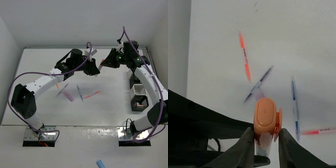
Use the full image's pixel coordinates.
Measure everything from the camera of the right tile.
depth of the orange cap at (x=266, y=115)
I need it in cm. Answer: about 12.6 centimetres
